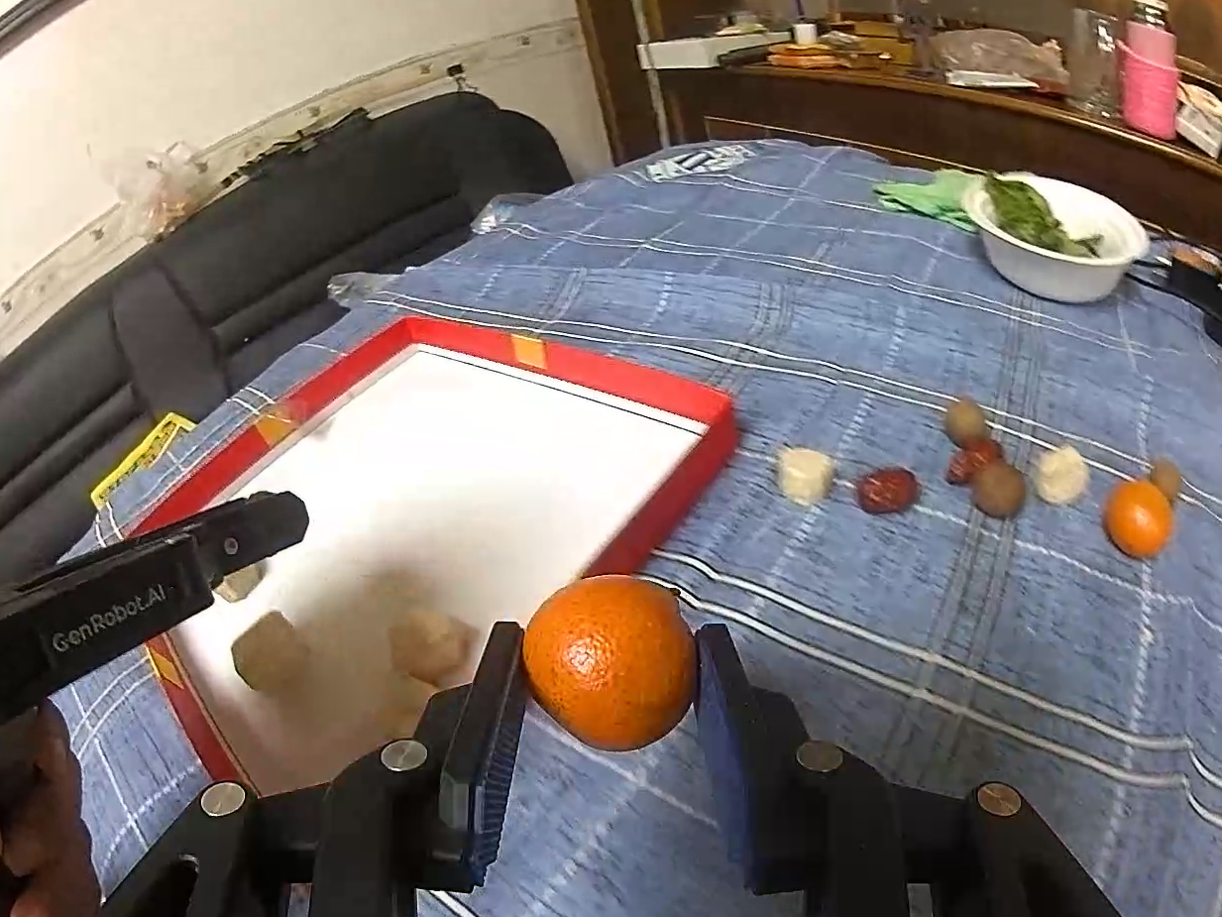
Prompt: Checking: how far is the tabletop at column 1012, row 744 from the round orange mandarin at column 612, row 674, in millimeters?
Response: Best guess: 153 millimeters.

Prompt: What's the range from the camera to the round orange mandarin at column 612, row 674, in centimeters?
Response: Maybe 9.8 centimeters.

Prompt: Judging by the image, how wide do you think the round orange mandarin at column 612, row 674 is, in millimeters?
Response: I'd say 30 millimeters.

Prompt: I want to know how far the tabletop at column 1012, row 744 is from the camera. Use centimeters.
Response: The camera is 15.5 centimeters from the tabletop at column 1012, row 744.

